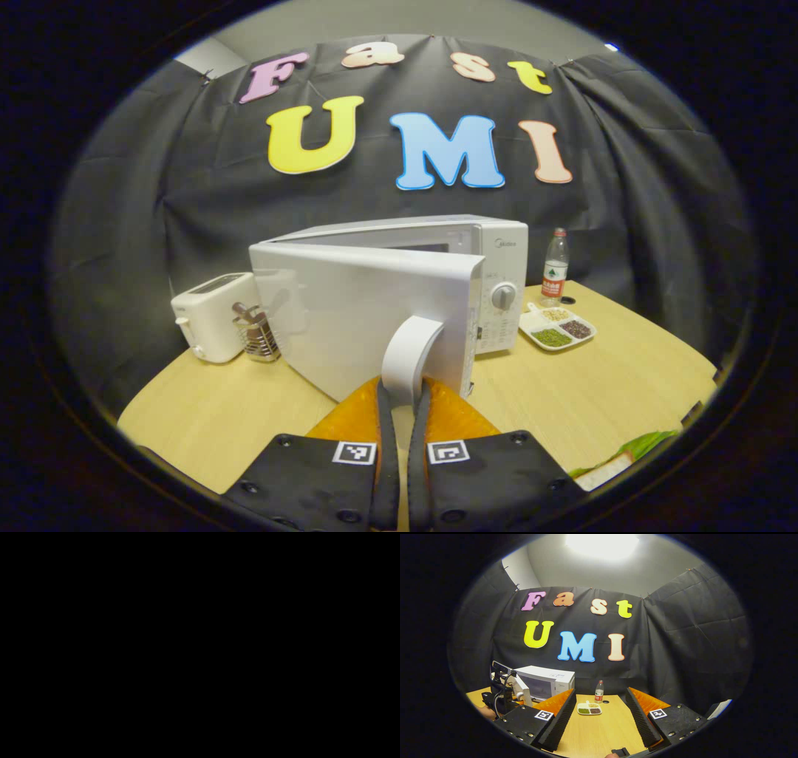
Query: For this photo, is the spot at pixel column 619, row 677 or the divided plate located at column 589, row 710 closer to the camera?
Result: divided plate located at column 589, row 710
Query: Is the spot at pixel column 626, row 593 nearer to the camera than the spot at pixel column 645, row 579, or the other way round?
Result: spot at pixel column 626, row 593
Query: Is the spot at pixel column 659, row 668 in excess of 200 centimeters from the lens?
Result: No
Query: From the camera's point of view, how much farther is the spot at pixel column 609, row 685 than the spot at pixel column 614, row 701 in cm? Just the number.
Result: 16.7
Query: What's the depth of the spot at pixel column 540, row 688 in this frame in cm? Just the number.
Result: 55.2
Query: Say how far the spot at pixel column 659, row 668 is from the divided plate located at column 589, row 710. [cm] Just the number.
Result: 70.7
